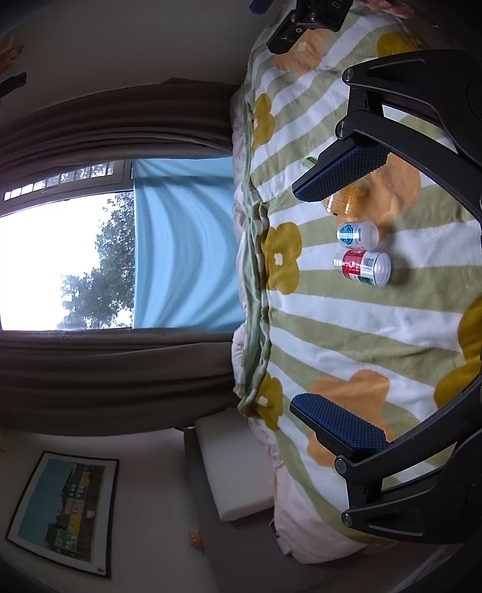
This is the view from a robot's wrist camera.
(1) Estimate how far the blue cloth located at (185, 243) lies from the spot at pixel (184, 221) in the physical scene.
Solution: 14.0 centimetres
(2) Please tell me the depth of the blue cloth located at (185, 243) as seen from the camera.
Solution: 129.5 centimetres
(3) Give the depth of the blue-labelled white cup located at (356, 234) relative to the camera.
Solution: 38.0 centimetres
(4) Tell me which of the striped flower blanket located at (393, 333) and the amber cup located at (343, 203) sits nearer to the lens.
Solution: The striped flower blanket
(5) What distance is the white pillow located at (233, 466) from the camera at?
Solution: 77.3 centimetres
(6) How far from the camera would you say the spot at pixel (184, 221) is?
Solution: 128.4 centimetres
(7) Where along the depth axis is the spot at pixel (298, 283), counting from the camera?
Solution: 67.8 centimetres
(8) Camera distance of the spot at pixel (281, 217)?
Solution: 73.1 centimetres
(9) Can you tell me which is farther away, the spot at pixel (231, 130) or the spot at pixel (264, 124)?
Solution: The spot at pixel (231, 130)
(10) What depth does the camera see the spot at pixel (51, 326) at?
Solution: 113.9 centimetres
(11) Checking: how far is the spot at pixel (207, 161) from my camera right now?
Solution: 126.1 centimetres
